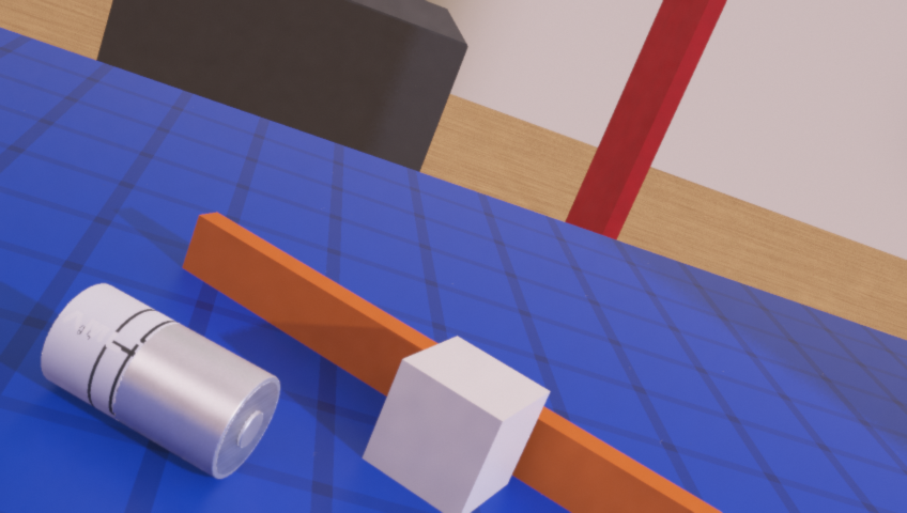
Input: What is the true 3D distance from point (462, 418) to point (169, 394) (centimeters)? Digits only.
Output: 9
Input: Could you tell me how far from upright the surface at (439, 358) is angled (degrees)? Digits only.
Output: 90
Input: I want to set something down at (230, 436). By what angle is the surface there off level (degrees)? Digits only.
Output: 90
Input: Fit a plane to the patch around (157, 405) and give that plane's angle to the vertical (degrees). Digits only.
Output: 8
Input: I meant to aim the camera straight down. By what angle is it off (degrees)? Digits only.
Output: 72
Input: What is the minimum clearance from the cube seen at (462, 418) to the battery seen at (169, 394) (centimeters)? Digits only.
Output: 4
